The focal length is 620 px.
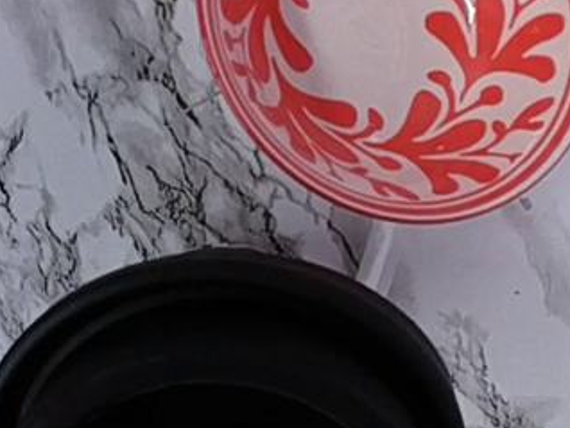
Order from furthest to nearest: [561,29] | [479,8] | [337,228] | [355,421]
[337,228], [479,8], [561,29], [355,421]

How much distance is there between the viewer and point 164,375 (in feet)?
0.258

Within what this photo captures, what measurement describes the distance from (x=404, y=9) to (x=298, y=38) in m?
0.038

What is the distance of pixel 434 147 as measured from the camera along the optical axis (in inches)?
7.26

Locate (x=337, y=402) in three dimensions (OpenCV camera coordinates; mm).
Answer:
(8, 26, 83)

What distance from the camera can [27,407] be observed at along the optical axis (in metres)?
0.083

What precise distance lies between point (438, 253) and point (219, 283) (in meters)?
0.146

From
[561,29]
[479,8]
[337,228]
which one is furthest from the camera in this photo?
[337,228]

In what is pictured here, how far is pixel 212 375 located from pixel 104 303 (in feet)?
0.067

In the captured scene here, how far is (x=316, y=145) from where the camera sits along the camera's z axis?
0.555 ft

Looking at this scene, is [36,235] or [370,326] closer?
[370,326]

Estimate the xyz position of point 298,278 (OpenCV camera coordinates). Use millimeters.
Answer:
(2, 9, 89)

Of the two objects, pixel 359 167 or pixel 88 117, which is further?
pixel 88 117

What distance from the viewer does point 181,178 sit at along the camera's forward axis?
202mm

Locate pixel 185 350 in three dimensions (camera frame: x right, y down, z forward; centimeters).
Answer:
(-1.3, 1.8, 8.1)

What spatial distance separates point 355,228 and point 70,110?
10.4 centimetres

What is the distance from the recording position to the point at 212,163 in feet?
0.666

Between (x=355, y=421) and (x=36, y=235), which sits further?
(x=36, y=235)

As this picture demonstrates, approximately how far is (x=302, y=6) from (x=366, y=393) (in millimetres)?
135

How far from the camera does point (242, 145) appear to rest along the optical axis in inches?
8.04

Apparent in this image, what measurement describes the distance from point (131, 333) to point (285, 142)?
8.3 cm

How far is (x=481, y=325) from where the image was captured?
22.4cm

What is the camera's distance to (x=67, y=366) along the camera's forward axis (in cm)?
8.2
